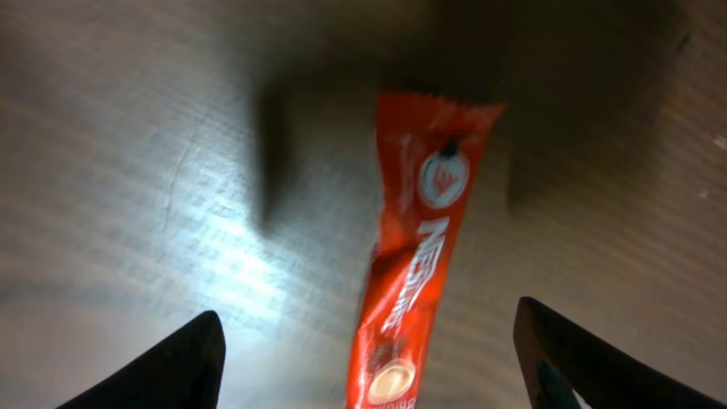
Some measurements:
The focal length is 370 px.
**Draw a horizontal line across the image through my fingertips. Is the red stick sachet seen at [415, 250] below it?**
no

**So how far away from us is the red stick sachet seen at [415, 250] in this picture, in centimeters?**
10.7 cm

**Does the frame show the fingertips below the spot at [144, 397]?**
no

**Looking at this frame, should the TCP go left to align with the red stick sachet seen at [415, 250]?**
no

